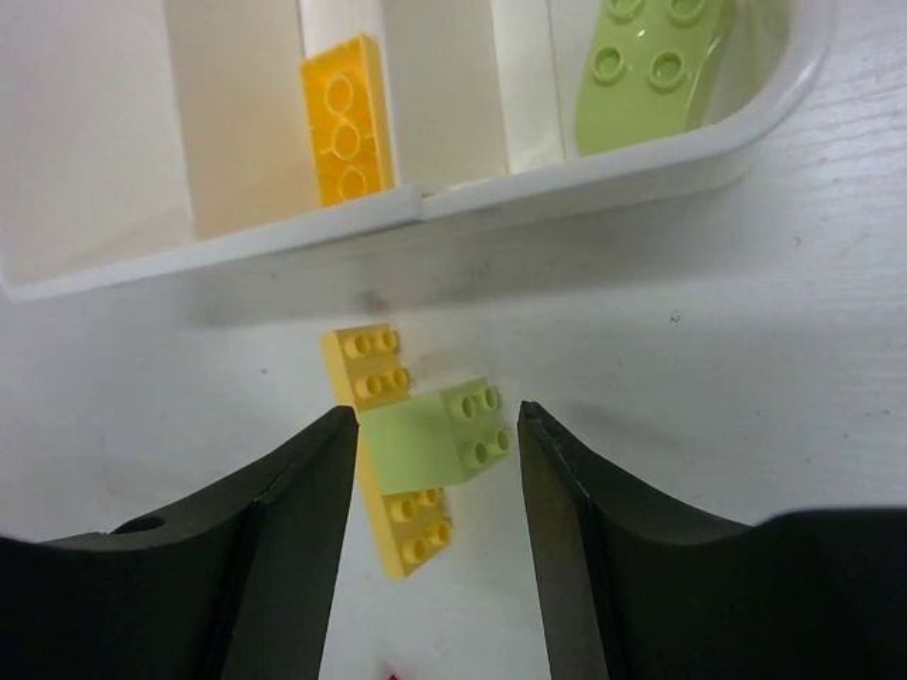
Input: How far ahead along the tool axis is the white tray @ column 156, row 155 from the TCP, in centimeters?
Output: 15.1
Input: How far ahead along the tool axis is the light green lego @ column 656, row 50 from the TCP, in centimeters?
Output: 7.1
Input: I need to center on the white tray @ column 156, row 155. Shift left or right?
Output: left
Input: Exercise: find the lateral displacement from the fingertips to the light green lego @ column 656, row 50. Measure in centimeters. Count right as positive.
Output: 5.8
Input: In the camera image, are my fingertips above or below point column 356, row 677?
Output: above
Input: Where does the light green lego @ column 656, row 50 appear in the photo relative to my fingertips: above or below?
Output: above
